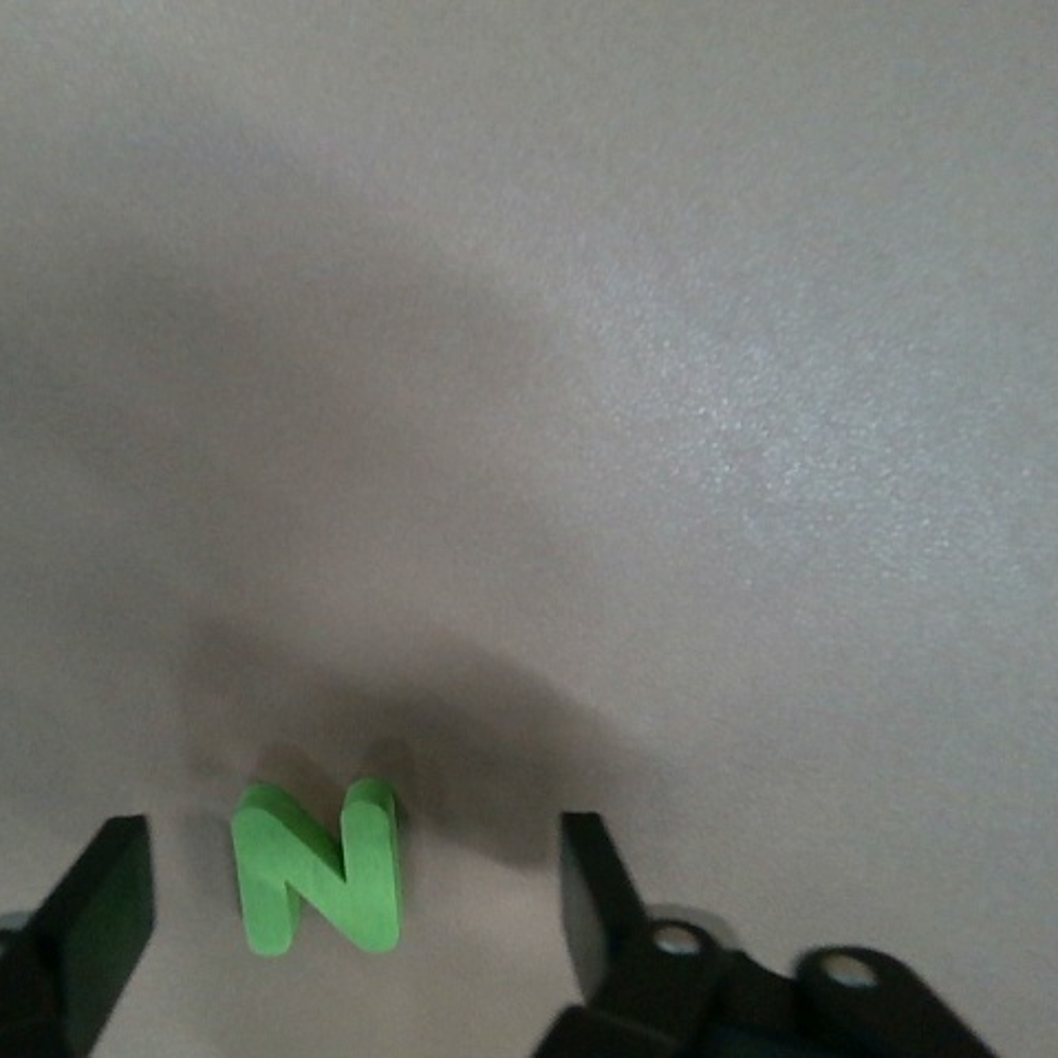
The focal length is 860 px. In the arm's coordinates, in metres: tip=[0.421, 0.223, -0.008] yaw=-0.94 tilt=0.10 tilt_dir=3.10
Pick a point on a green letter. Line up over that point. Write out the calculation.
Green letter: pixel (289, 860)
Where the gripper would land: (354, 842)
Offset right in the picture ~ -0.011 m
Offset up in the picture ~ 0.000 m
Picture right, in the arm's axes = (cos(yaw), sin(yaw)) = (cos(-0.94), sin(-0.94)) = (0.590, -0.808)
Picture up, in the arm's axes = (-sin(yaw), cos(yaw)) = (0.808, 0.590)
Move = offset right * picture right + offset up * picture up = -0.011 * (0.590, -0.808) + 0.000 * (0.808, 0.590) = (-0.006, 0.009) m
New position = tip + move = (0.421, 0.223) + (-0.006, 0.009) = (0.415, 0.232) m
Length of the move = sqrt((-0.006)**2 + 0.009**2) = 0.011 m
Lined up before the move (within 0.02 m)? 0.011 < 0.02, so yes
